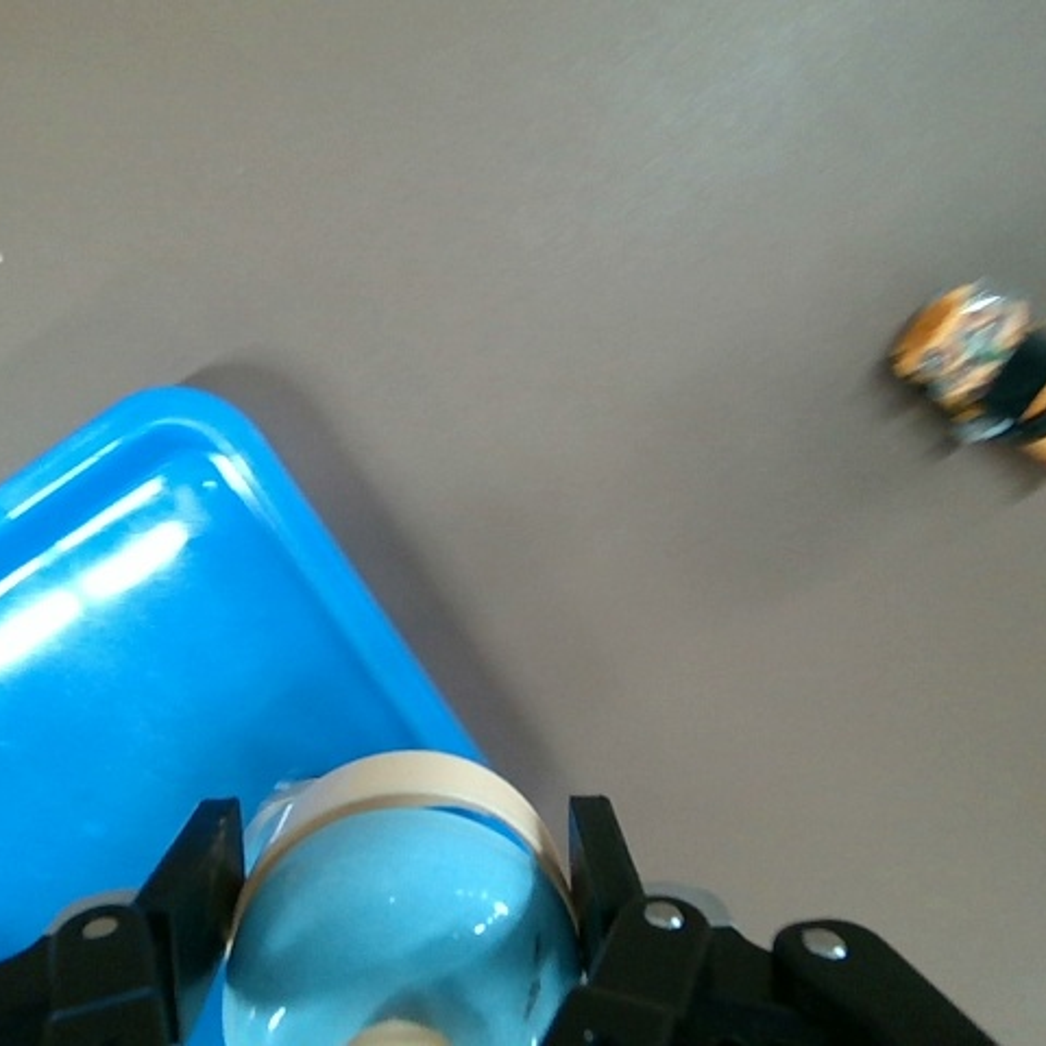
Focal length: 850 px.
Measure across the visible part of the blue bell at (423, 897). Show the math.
Real size ≈ 5.3 cm
Opposite edges: (238, 897), (569, 897)
Size in the image = 569 - 238 = 331 px
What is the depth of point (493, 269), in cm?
30.2
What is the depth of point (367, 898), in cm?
12.2
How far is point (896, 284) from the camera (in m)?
0.30
